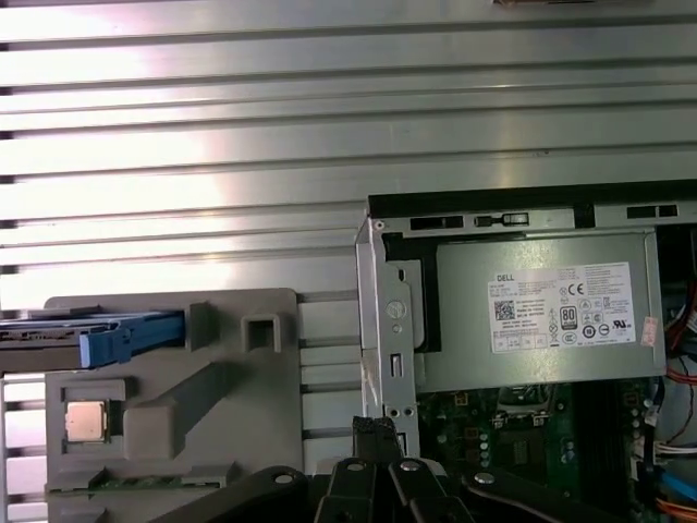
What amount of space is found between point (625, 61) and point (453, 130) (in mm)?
174

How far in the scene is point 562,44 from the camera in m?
0.39

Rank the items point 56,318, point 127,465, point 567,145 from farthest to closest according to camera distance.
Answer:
point 567,145 → point 127,465 → point 56,318

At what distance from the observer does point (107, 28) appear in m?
0.38

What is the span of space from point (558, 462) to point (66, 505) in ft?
1.37

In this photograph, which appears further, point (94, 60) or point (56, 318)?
point (94, 60)

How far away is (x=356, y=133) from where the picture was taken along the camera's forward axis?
0.38 meters

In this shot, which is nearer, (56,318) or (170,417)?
(170,417)

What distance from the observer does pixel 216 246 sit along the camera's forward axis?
0.38 metres

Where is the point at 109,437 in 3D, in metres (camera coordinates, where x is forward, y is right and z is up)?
(0.353, -0.198, -0.142)

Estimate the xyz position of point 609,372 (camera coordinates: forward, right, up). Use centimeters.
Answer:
(22.4, 13.7, -5.5)

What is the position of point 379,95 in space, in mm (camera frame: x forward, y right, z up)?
(385, 28, 153)

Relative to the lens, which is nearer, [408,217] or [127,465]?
[408,217]

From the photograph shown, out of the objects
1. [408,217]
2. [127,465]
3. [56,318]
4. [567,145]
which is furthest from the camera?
[567,145]

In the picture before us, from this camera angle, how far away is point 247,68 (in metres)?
0.38

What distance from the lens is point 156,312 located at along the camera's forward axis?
14.18 inches

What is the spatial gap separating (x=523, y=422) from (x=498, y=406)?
0.03 m

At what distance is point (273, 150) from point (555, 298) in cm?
26.3

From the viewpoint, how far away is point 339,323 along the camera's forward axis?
37.8 centimetres

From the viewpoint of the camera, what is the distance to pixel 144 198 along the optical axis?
37.8cm

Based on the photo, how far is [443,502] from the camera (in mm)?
90

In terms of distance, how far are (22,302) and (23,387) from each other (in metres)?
0.07

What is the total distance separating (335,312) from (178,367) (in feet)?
0.47
